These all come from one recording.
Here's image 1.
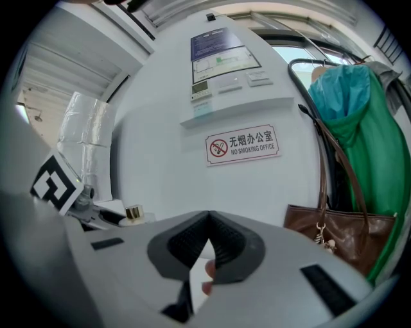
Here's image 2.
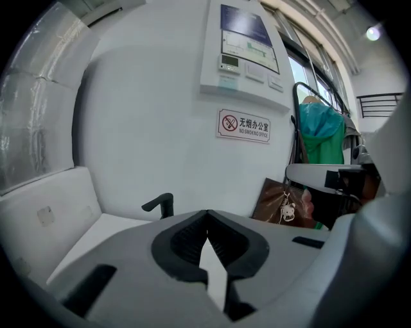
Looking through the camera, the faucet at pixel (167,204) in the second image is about 272 millimetres away.
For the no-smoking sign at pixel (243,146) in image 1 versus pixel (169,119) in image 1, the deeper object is pixel (169,119) in image 1.
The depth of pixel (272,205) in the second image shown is 364 millimetres.
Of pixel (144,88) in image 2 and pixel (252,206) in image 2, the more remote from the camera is pixel (252,206) in image 2.
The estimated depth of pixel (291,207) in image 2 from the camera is 309 millimetres.
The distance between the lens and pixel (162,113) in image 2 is 321 millimetres.
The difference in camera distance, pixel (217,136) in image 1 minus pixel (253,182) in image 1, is 57 millimetres.
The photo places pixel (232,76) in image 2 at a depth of 283 millimetres.
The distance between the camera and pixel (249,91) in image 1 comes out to 270 millimetres.
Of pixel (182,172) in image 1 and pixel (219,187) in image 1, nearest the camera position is pixel (219,187) in image 1.
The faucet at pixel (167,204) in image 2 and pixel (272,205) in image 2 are 433 millimetres apart.
